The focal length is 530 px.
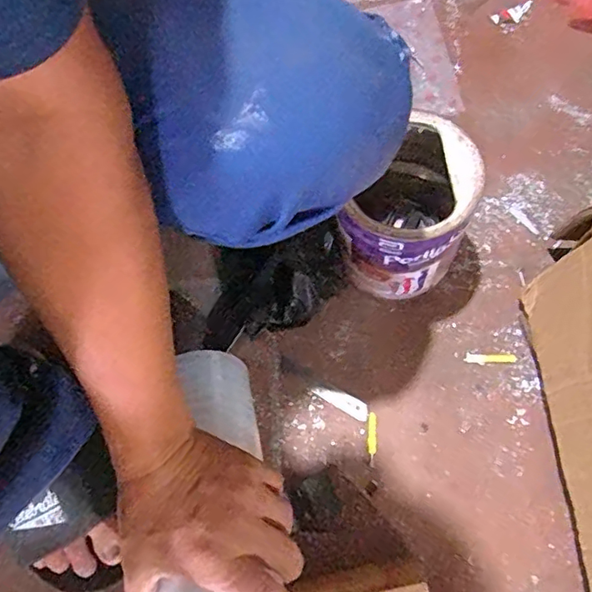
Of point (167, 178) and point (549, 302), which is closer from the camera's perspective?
point (167, 178)

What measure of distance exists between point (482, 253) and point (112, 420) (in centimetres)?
42.7

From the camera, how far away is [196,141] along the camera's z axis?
0.26 metres

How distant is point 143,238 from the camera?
282 mm

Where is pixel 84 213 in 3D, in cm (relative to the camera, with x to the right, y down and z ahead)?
(-9.7, -3.8, 24.5)

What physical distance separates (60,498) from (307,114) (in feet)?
1.38

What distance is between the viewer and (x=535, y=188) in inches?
23.74

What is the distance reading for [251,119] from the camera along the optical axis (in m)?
0.24

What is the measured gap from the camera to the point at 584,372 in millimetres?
454

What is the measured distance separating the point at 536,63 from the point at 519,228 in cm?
25.4

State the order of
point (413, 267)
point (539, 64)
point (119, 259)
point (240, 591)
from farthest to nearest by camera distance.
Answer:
point (539, 64)
point (413, 267)
point (240, 591)
point (119, 259)

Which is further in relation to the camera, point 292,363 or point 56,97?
point 292,363

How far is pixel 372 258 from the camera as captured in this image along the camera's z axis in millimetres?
483

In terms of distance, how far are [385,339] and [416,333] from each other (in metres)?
0.03

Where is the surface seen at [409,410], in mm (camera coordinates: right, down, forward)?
(115, 115, 543)

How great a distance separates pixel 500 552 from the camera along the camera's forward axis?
0.50m

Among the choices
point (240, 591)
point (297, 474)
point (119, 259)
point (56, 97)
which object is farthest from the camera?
point (297, 474)

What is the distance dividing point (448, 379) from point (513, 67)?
16.80 inches

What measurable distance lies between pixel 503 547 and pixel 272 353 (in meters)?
0.28

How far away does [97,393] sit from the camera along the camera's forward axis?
1.069ft

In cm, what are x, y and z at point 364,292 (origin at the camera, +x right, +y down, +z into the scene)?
(7.6, -0.5, 59.1)

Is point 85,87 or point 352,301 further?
point 352,301

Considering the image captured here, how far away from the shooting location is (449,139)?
0.46 m
